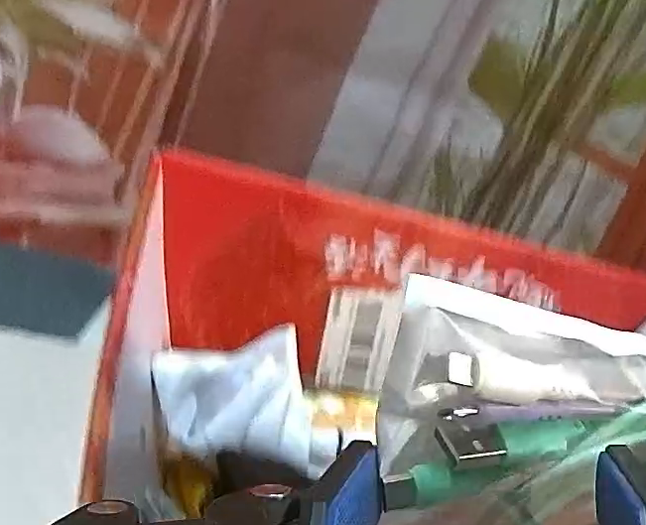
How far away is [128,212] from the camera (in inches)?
23.64

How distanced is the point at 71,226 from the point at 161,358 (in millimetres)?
333

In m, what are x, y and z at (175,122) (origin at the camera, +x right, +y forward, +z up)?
(-0.117, 0.563, 0.107)

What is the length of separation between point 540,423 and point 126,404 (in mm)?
136

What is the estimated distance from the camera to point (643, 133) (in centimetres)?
60.7

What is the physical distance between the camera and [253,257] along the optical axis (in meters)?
0.367

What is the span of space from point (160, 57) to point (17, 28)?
0.369ft

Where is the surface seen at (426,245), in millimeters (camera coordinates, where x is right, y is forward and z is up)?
(52, 372, 9)

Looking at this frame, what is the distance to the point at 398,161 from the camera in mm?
606

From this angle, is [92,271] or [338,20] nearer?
[92,271]

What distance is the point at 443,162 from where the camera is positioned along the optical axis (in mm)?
610

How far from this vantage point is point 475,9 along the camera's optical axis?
20.97 inches

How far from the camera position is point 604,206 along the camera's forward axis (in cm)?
64.7

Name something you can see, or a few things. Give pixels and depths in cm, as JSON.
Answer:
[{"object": "open red cardboard box", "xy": [262, 249], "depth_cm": 36.5}]

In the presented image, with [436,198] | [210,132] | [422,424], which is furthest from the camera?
[436,198]

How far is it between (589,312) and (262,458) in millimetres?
228

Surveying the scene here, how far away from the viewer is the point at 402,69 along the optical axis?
21.97 inches

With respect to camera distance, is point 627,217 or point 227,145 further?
point 627,217
